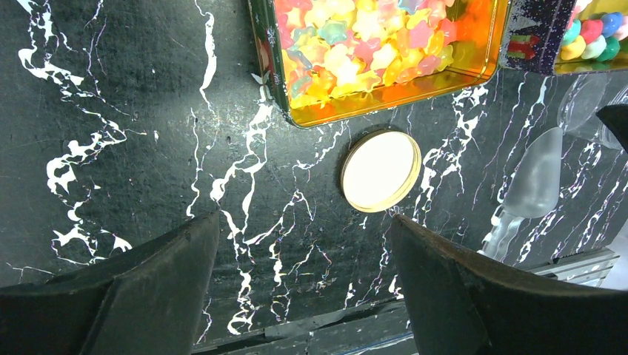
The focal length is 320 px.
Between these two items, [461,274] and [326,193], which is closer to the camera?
[461,274]

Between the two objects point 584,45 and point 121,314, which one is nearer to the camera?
point 121,314

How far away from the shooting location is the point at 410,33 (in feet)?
0.801

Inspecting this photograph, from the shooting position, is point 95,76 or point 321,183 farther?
point 321,183

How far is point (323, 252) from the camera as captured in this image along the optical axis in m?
0.342

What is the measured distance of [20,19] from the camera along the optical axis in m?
0.173

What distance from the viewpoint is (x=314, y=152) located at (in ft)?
0.918

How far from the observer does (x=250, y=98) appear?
23.9 centimetres

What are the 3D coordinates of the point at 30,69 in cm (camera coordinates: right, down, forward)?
(-16.1, -6.4, 18.4)

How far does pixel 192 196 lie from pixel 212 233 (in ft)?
0.416

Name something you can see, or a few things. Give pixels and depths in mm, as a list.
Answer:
- jar (581, 103): 386 mm

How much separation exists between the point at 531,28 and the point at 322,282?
12.41 inches

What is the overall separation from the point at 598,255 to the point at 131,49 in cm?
85.3

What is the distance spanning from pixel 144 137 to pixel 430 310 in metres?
0.210

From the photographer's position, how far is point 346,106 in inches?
8.80

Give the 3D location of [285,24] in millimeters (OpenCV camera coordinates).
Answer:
(-15, -103, 210)

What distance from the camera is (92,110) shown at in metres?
0.204

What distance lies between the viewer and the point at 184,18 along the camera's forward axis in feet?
0.654
